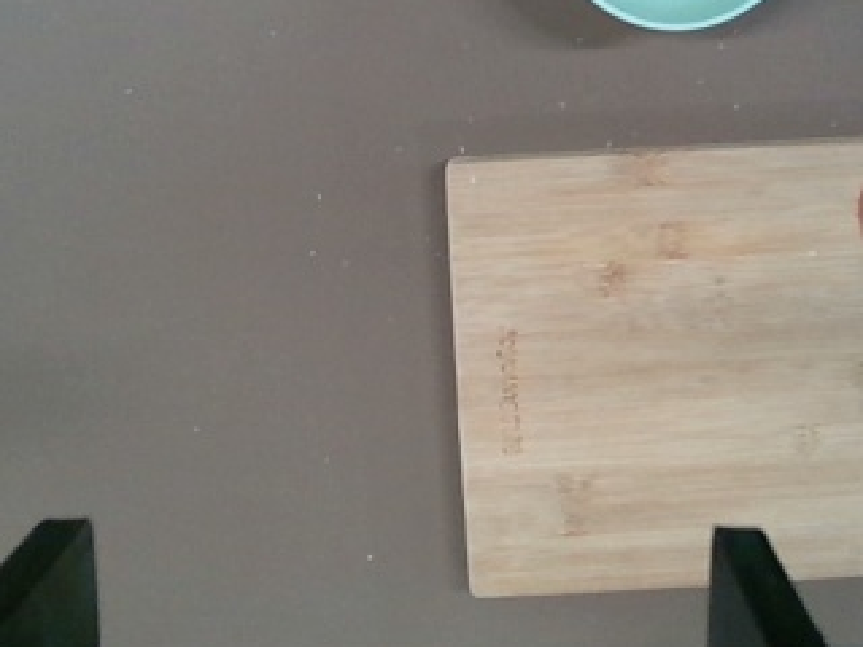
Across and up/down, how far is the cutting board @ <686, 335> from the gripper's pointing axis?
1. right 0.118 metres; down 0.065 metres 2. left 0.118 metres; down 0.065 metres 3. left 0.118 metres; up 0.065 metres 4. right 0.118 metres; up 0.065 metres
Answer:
1.
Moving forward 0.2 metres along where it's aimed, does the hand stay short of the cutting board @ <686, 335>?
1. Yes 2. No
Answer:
1.
